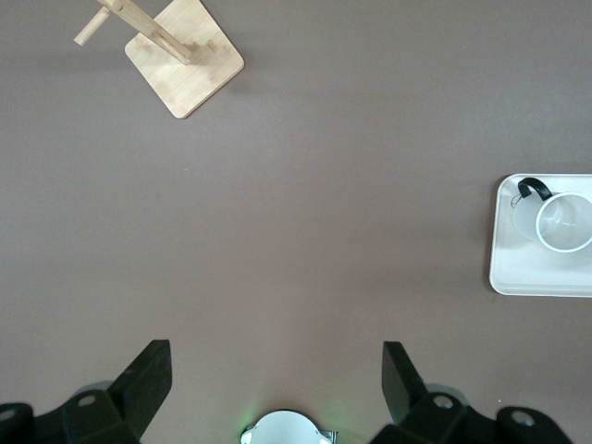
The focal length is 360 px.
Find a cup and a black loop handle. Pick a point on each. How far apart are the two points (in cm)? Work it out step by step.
Cup: at (551, 219), depth: about 63.3 cm
Black loop handle: at (535, 184), depth: about 57.4 cm
Difference in the image plane: about 8.9 cm
Depth difference = 63.3 - 57.4 = 5.9 cm
Straight-line distance = sqrt(difference in the image plane^2 + depth difference^2) = sqrt(8.9^2 + 5.9^2) = 10.7 cm
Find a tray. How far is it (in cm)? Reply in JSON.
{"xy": [524, 268], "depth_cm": 65.0}
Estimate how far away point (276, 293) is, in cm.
69.8
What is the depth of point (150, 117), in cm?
66.4
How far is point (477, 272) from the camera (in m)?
0.662
